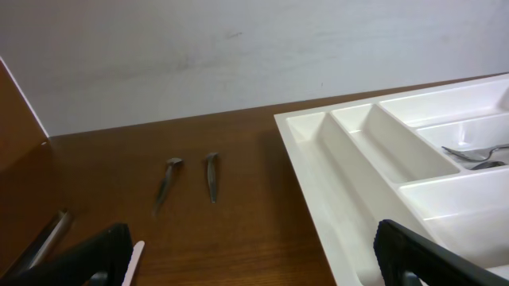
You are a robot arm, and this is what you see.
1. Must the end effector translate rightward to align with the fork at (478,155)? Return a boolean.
true
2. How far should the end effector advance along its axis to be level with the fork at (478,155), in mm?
244 millimeters
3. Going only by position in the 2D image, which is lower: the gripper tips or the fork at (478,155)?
the gripper tips
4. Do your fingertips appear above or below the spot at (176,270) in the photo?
above
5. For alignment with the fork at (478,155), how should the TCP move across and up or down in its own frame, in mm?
312 millimeters right and 100 millimeters down
